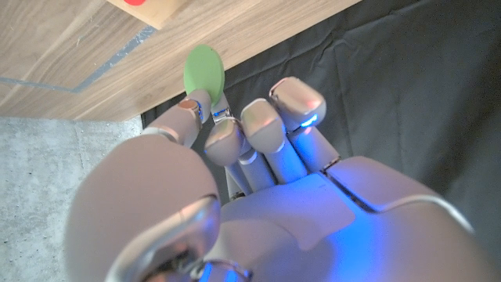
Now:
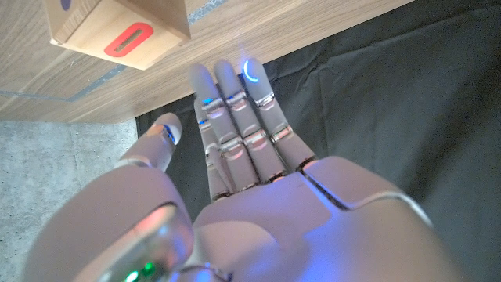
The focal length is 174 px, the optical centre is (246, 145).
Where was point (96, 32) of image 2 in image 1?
out of view
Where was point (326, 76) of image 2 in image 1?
[343, 51]
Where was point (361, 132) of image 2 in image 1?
[383, 107]
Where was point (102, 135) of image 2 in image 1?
[107, 134]
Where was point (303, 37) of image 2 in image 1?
[318, 9]
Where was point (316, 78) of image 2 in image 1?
[332, 55]
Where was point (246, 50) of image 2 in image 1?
[259, 26]
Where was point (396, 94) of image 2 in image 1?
[421, 63]
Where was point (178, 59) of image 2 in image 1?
[188, 37]
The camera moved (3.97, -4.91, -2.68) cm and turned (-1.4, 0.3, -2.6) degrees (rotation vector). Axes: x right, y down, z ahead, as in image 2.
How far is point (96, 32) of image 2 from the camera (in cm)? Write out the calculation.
In image 1: out of view, so can't triangulate
Depth by eye ≈ 16.7 cm
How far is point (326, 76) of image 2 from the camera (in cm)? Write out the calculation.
In image 1: (343, 51)
Lens distortion: small, but non-square pixels can throw off triangulation
Depth by eye ≈ 46.9 cm
